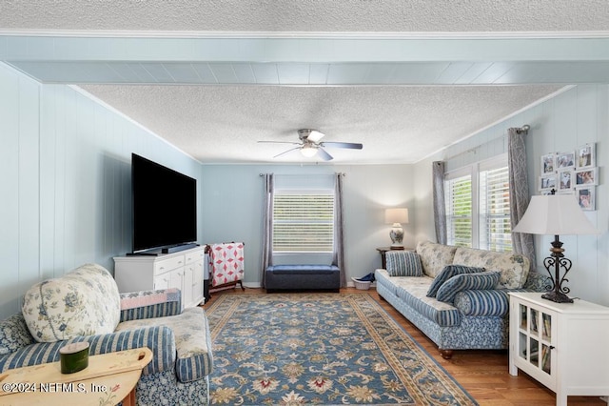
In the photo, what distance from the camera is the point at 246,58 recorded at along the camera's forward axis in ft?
6.42

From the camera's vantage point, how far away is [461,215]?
473cm

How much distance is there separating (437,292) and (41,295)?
3.31 meters

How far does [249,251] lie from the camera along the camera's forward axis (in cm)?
640

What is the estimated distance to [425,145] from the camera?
16.3ft

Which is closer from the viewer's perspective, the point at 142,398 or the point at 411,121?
the point at 142,398

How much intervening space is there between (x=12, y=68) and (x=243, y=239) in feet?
15.2

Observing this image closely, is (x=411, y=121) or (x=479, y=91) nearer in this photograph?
(x=479, y=91)

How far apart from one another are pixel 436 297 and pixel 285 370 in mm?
1708

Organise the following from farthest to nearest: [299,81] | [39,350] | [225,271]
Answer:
[225,271] > [299,81] > [39,350]

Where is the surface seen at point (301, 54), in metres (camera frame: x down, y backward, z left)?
(-0.91, -1.97, 0.02)

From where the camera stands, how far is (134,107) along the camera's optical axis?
10.7 ft

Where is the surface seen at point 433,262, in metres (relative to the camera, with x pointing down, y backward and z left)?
(0.87, -4.69, -1.89)

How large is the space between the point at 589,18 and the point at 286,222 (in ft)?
17.3

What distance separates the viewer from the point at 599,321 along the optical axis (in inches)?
87.0

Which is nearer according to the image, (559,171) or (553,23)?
(553,23)

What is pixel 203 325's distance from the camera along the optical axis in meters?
2.54

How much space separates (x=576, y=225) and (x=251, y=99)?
112 inches

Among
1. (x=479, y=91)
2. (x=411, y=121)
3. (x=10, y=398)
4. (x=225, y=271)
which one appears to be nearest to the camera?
(x=10, y=398)

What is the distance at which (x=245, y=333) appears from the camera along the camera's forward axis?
3715mm

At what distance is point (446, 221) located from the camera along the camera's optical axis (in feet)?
16.7

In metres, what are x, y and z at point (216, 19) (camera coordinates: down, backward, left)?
(-1.04, -1.82, 0.50)

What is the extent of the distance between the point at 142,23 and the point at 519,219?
12.0ft
